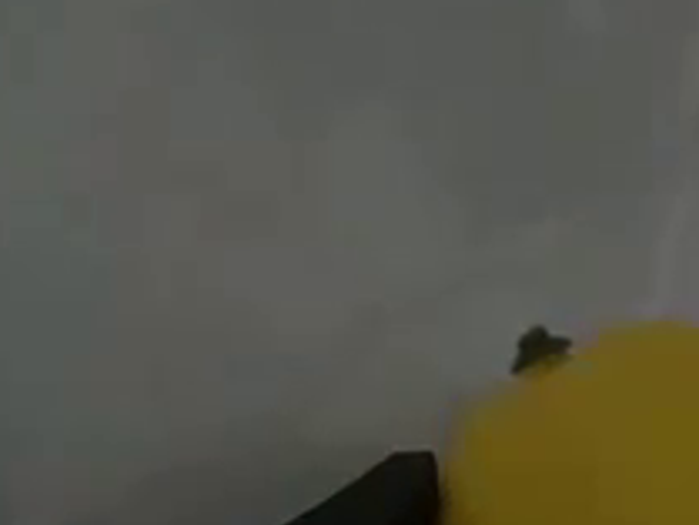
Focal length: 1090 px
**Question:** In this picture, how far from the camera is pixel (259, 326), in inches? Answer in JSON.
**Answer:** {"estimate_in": 4.7}

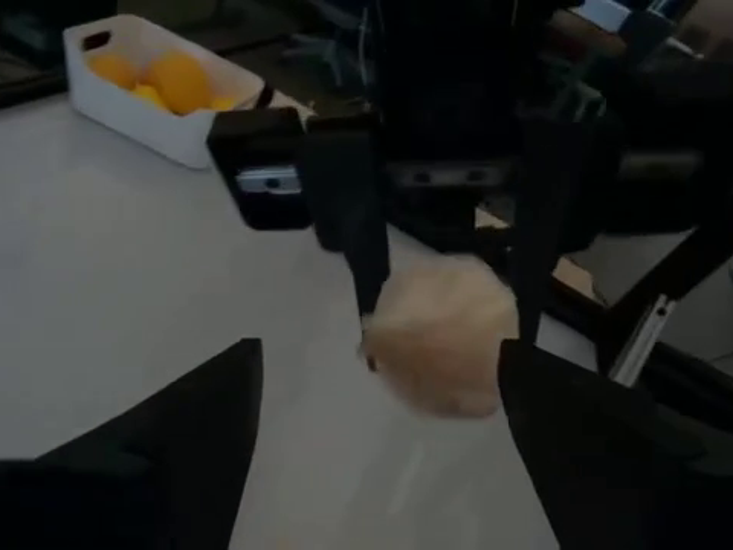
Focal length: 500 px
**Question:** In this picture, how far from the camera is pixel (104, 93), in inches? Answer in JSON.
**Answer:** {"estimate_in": 20.9}

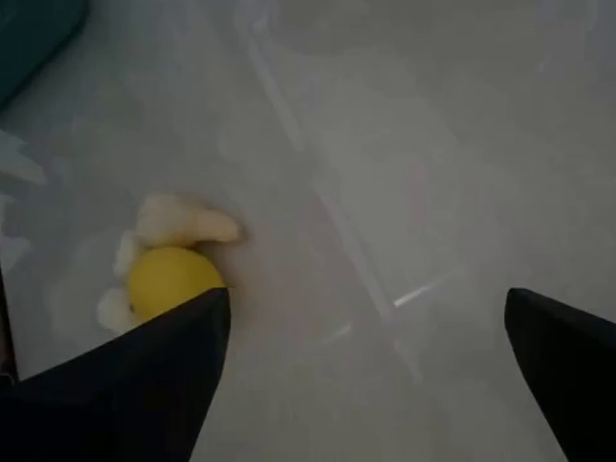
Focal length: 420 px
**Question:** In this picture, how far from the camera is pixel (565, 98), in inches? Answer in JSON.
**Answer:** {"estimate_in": 7.9}

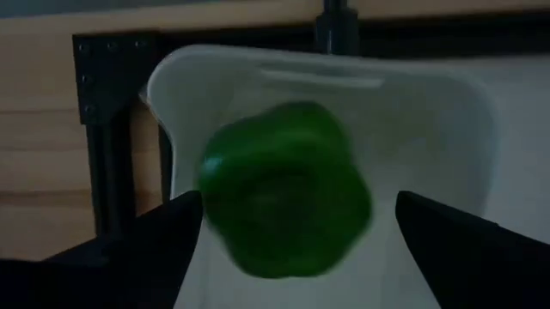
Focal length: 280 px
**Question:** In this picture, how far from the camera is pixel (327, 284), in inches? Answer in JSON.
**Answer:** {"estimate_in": 8.0}

